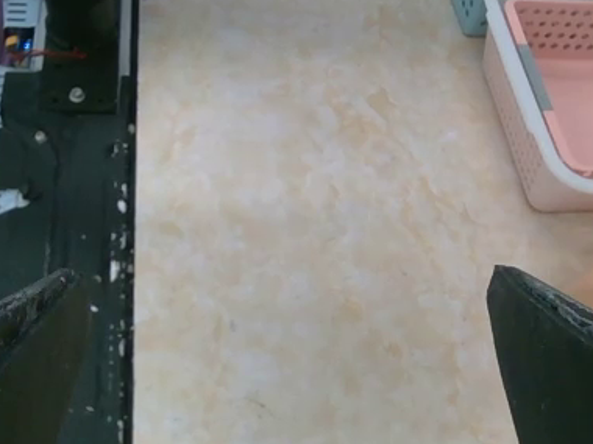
How far does the camera sit from pixel 476,30?
Options: 401mm | 2612mm | 1399mm | 749mm
749mm
what depth is pixel 191,215 at
Options: 1136mm | 592mm | 308mm | 160mm
592mm
Which one is farther, camera-wise: pixel 152,296 or pixel 461,75?
Options: pixel 152,296 | pixel 461,75
pixel 461,75
Let me know the depth of pixel 86,382.
Options: 508mm | 1066mm | 242mm
508mm
Distance of pixel 110,279 from camera < 310mm?
Options: No | Yes
No
Give me the depth of pixel 131,274.
Options: 173mm | 96mm | 310mm | 557mm
557mm
Say how far pixel 110,279 is from pixel 191,215.
Options: 43mm | 89mm
89mm
